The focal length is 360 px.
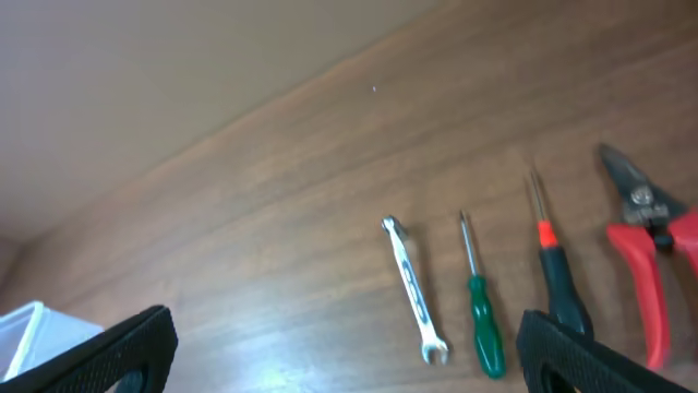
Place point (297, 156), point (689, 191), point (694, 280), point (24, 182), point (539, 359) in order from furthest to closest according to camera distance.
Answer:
point (24, 182), point (297, 156), point (689, 191), point (694, 280), point (539, 359)

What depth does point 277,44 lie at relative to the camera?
543 mm

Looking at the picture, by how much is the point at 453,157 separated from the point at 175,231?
432mm

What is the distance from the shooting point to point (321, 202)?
426mm

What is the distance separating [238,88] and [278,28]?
129mm

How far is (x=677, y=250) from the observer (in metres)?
0.230

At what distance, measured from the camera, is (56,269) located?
699 mm

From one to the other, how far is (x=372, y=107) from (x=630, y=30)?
277 mm

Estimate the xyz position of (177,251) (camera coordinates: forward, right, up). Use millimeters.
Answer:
(521, -249, -83)

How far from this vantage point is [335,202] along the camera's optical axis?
0.415 metres

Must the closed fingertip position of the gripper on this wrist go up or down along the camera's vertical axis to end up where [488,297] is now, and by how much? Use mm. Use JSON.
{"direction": "down", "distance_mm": 44}

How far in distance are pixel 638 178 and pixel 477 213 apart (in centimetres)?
11.9

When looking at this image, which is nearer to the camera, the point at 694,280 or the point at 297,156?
the point at 694,280

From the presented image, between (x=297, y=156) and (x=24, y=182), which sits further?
(x=24, y=182)

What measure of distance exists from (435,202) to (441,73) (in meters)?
0.185

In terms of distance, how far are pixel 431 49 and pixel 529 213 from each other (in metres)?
0.277

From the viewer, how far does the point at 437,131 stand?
1.291ft

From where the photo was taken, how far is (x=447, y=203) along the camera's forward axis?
340 millimetres

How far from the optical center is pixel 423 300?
291 mm

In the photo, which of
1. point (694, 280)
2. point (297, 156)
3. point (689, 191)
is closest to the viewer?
point (694, 280)

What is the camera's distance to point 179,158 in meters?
0.674

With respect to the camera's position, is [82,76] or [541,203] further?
[82,76]

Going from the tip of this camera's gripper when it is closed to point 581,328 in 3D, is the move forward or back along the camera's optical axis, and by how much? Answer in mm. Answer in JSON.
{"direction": "forward", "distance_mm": 129}

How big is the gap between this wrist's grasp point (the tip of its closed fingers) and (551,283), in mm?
213

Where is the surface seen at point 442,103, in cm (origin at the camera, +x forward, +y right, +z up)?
(41.2, 11.2, 10.7)

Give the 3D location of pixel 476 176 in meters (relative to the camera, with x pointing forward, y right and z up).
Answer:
(0.340, 0.125, 0.018)

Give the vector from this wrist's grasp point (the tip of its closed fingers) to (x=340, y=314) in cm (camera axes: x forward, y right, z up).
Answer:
(24.0, -0.5, -7.8)
